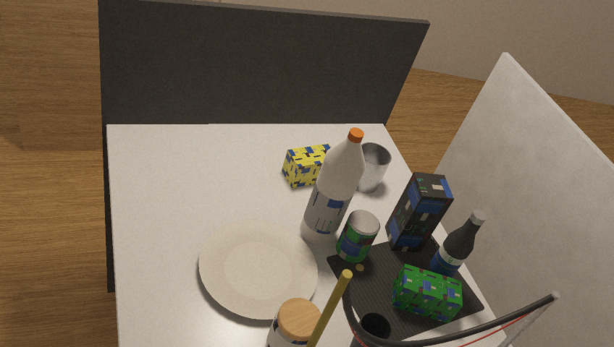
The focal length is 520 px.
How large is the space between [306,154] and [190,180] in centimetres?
29.5

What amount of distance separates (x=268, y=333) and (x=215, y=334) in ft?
0.339

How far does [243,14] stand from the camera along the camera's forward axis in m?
1.220

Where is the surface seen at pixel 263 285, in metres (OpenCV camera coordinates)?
(-0.092, 0.237, 1.097)

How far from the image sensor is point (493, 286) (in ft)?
5.449

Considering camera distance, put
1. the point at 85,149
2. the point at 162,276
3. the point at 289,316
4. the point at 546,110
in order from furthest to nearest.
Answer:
the point at 85,149 → the point at 546,110 → the point at 162,276 → the point at 289,316

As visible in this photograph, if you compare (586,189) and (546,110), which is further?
(546,110)

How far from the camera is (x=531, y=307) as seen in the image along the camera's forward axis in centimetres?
85.4

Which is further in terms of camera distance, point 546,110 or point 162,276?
point 546,110

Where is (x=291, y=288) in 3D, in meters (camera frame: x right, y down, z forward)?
(-0.033, 0.243, 1.107)

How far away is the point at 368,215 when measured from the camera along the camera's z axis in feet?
3.837

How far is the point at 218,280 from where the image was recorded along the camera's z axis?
1.072 m

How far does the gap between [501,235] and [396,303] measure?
64.2cm

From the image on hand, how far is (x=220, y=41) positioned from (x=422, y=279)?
0.723m

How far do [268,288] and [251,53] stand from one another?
0.583m

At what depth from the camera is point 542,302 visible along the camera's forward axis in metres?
0.850

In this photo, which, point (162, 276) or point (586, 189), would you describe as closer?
point (162, 276)

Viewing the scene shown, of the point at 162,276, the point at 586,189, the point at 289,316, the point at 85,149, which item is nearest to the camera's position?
the point at 289,316

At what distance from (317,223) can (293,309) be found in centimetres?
25.9

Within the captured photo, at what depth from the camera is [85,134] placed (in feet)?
7.368

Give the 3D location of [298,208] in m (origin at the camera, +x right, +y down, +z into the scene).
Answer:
(-0.021, 0.086, 1.286)

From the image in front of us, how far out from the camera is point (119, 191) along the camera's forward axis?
1.189 meters

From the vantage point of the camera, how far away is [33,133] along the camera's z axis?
2.169 meters
